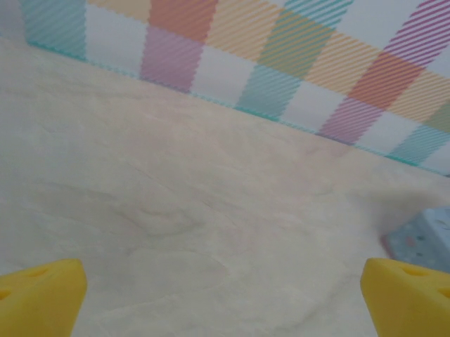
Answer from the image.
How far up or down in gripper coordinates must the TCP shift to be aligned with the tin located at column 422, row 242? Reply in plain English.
You'd move 15.7 centimetres down.
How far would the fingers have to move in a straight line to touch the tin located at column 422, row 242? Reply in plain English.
I'd put it at 35.3 centimetres.
